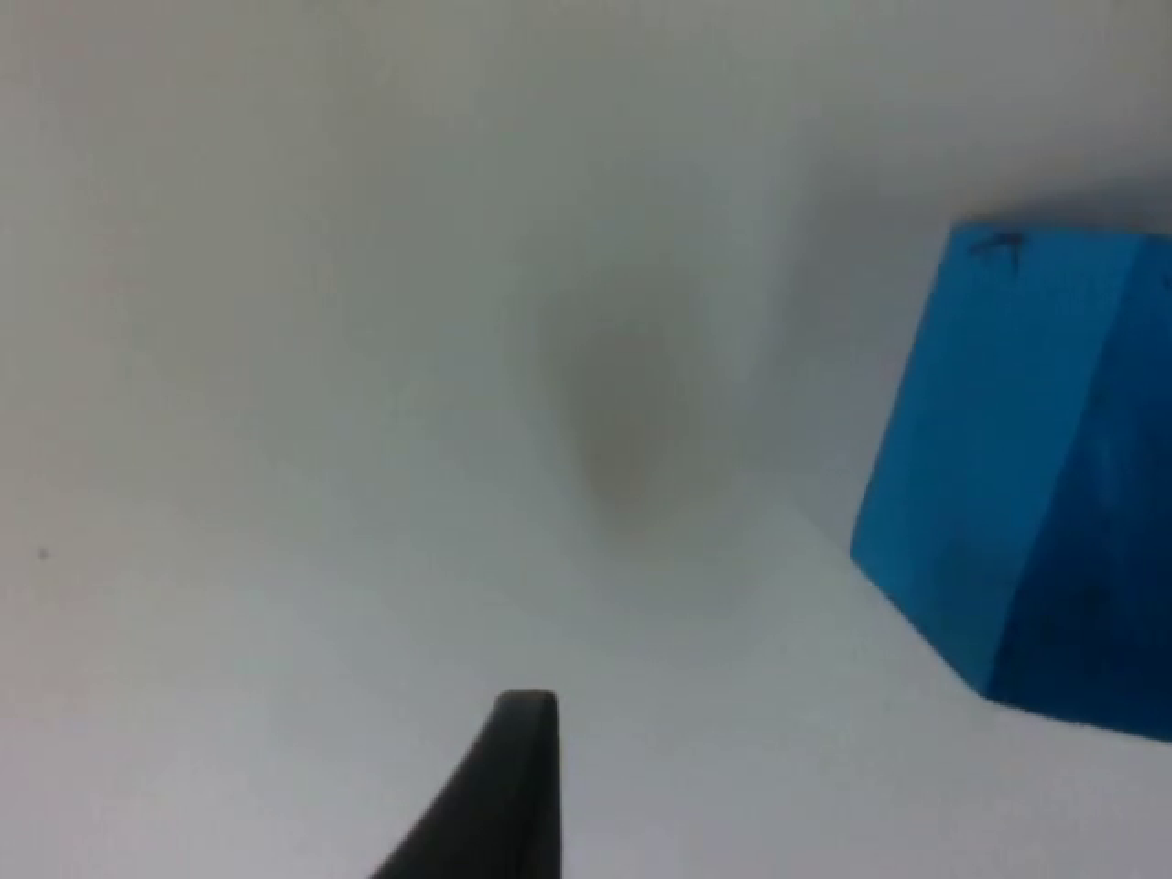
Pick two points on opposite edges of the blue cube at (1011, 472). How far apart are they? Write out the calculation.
Physical span ~ 5.8 cm
Edges: (1011, 227), (1011, 704)
Apparent span = 704 - 227 = 477 px
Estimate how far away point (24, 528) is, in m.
0.160
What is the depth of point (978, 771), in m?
0.175
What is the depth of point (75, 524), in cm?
16.0
